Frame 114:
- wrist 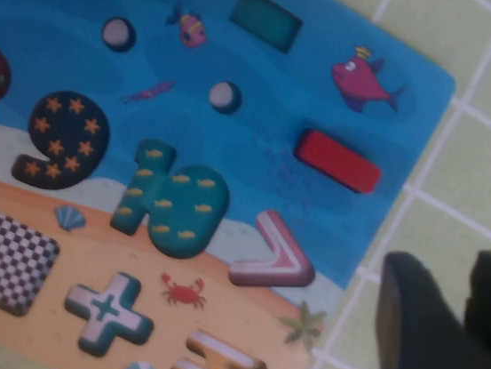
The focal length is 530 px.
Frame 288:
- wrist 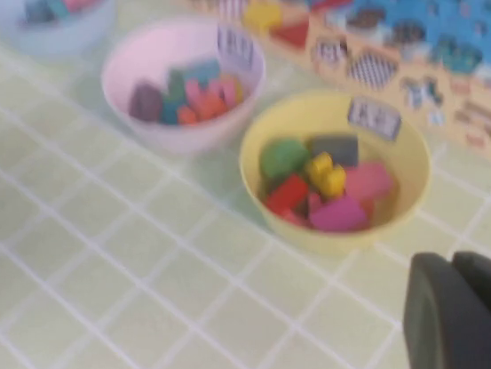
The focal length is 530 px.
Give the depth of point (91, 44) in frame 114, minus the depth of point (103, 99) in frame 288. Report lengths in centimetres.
-23.4 cm.
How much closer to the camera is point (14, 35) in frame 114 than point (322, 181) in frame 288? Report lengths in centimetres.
14.5 cm.
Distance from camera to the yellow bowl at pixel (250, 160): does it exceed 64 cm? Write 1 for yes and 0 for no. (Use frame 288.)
0
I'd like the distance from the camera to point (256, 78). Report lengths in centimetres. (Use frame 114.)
Approximately 22.0 cm.
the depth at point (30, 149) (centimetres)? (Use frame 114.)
Approximately 21.5 cm.
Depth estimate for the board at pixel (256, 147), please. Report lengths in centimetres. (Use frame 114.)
Approximately 22.3 cm.
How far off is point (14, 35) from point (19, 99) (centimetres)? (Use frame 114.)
Approximately 2.5 cm.
